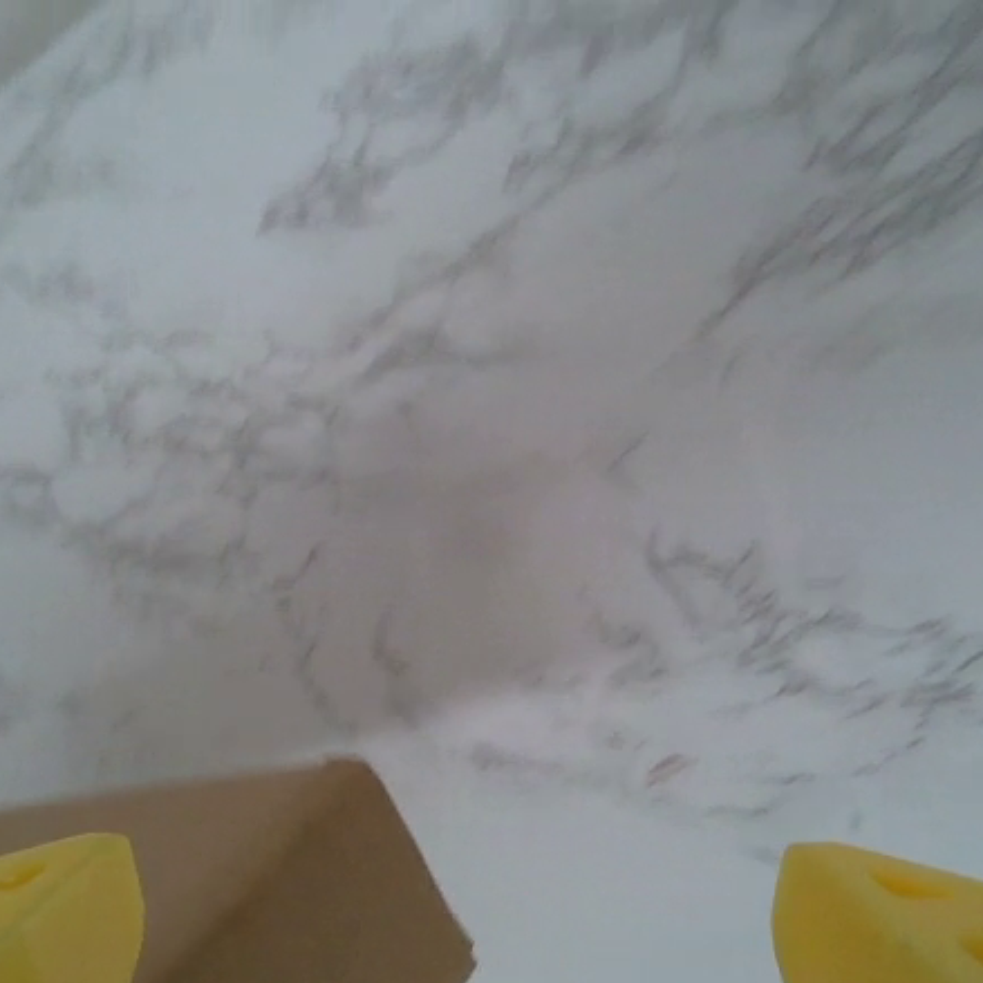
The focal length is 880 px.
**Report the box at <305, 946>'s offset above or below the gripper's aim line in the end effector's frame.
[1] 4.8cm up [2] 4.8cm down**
2

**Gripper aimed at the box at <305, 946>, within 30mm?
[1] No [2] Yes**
1

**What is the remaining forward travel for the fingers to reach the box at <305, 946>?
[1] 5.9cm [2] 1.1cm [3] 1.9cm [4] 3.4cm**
4

